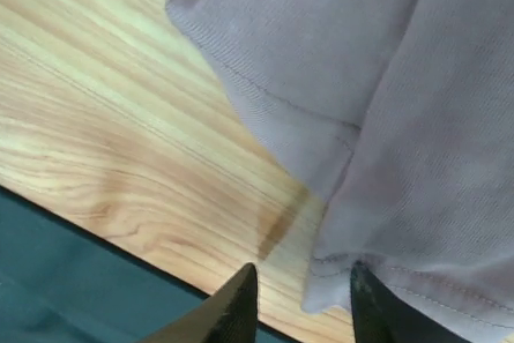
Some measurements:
Q: Distance from the jaw tips to the cloth located at (476,102) along the approach axis?
A: ~0.4 in
Q: For alignment with the cloth located at (476,102), what lateral step should the arm take?
A: 1.6 in right
